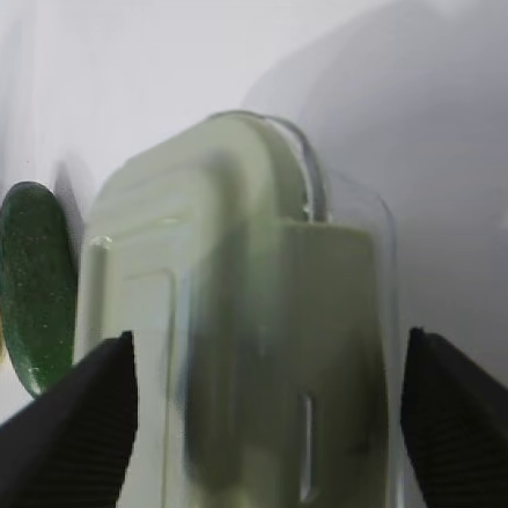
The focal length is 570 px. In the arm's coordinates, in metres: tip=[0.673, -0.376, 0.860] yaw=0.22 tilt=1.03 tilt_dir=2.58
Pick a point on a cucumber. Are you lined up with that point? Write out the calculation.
Cucumber: pixel (36, 277)
Going straight down, the gripper lands at: (266, 370)
Offset right in the image: about -0.223 m
Offset up in the image: about 0.054 m
Image right, in the arm's axes = (cos(yaw), sin(yaw)) = (cos(0.22), sin(0.22)) = (0.976, 0.218)
Image up, in the arm's axes = (-sin(yaw), cos(yaw)) = (-0.218, 0.976)
Move = offset right * image right + offset up * image up = -0.223 * (0.976, 0.218) + 0.054 * (-0.218, 0.976) = (-0.229, 0.004) m
Target = tip + move = (0.673, -0.376) + (-0.229, 0.004) = (0.444, -0.372) m
Distance to move = sqrt((-0.229)^2 + 0.004^2) = 0.229 m
Lined up (within 0.02 m)? 0.229 >= 0.02, so no
